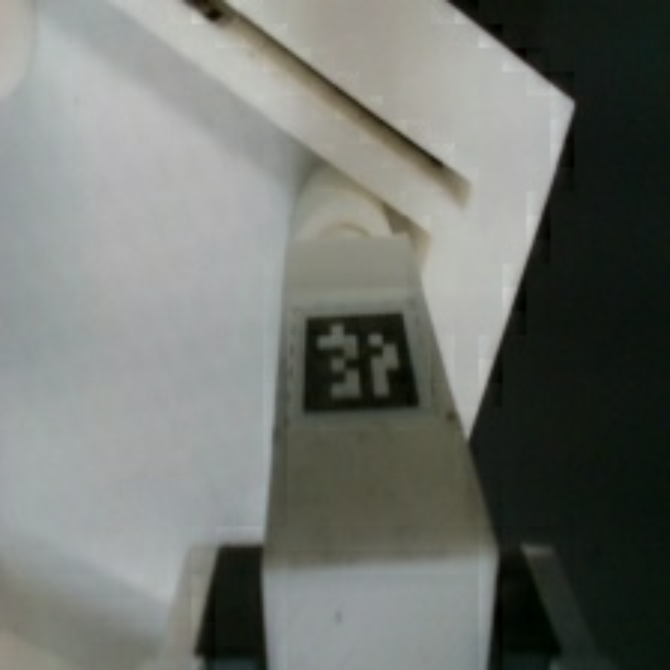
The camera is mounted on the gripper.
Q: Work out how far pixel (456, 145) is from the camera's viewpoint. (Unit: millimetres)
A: 122 mm
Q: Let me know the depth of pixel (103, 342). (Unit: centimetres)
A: 16 cm
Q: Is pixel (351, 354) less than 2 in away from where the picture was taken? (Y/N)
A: N
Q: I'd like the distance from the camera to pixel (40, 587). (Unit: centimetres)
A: 18 cm
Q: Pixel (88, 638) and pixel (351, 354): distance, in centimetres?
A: 16 cm
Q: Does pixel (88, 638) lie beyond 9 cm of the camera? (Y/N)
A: Y
